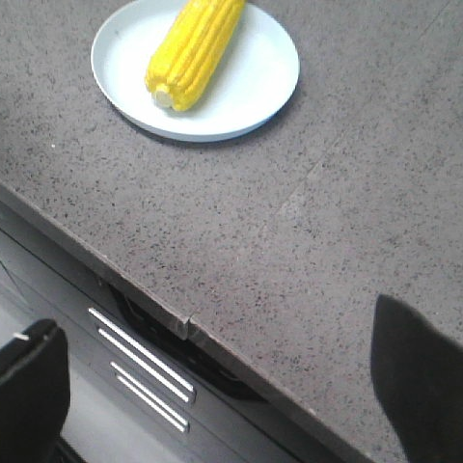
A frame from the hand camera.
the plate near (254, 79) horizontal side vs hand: Right
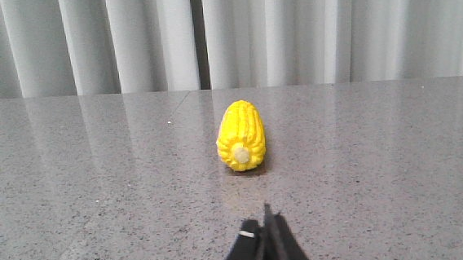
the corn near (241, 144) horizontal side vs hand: Left
